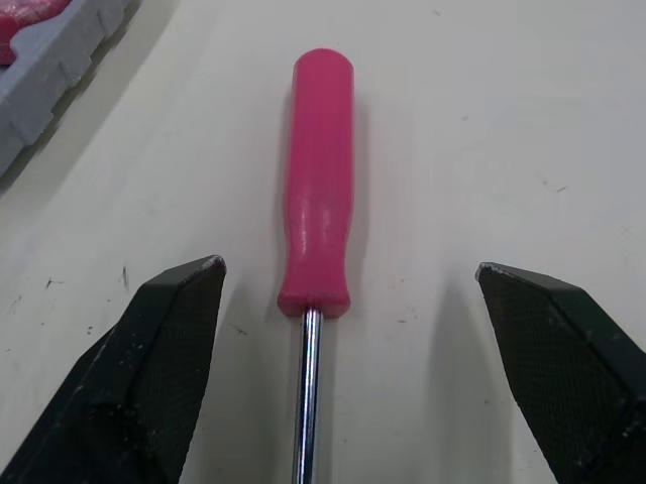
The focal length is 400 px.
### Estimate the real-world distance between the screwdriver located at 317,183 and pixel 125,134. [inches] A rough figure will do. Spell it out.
three inches

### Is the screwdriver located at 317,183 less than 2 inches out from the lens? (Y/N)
N

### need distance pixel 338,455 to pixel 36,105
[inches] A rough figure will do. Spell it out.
five inches

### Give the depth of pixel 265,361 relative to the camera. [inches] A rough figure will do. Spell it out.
four inches

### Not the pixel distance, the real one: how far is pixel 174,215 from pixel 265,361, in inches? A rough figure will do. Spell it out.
two inches

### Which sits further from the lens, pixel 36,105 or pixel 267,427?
pixel 36,105

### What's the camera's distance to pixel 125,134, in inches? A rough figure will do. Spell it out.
five inches

